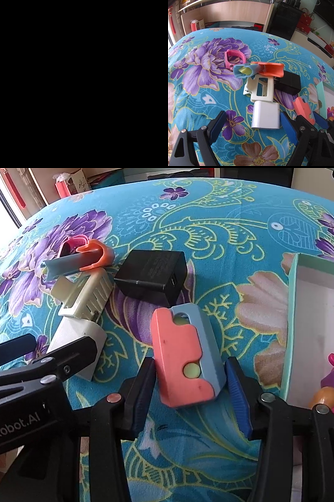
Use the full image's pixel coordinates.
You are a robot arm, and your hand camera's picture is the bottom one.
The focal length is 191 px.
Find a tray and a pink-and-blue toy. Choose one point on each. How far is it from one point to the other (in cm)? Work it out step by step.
Tray: pixel (292, 317), depth ≈ 10.6 cm
Pink-and-blue toy: pixel (185, 357), depth ≈ 11.1 cm
Difference across the image ≈ 7.1 cm
Depth difference = 11.1 − 10.6 = 0.5 cm
Straight-line distance = √(difference across the image² + depth difference²) = √(7.1² + 0.5²) = 7.1 cm
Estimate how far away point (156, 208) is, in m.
0.229
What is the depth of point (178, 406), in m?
0.099
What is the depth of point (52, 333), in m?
0.151
